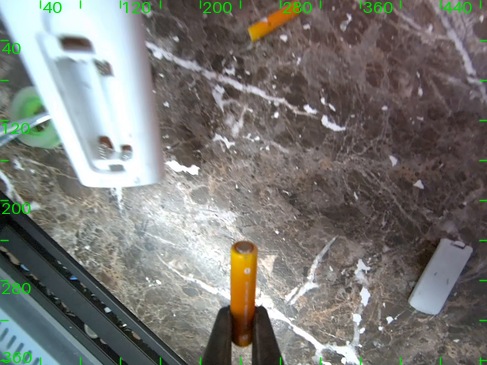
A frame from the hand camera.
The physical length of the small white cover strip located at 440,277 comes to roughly 6.3 centimetres.
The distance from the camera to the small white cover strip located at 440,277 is 17.4 centimetres.
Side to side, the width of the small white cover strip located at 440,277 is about 2.7 centimetres.
